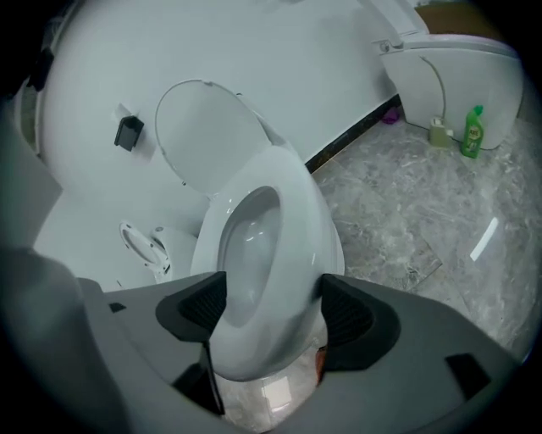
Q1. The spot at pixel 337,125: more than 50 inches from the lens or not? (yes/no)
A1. no

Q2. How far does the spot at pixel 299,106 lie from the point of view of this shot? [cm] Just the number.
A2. 55.6

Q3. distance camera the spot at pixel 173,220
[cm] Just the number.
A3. 90.8

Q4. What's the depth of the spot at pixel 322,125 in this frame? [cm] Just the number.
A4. 63.5

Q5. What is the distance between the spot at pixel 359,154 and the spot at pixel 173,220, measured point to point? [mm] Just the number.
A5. 1423

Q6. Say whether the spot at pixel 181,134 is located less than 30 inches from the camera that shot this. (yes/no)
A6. yes

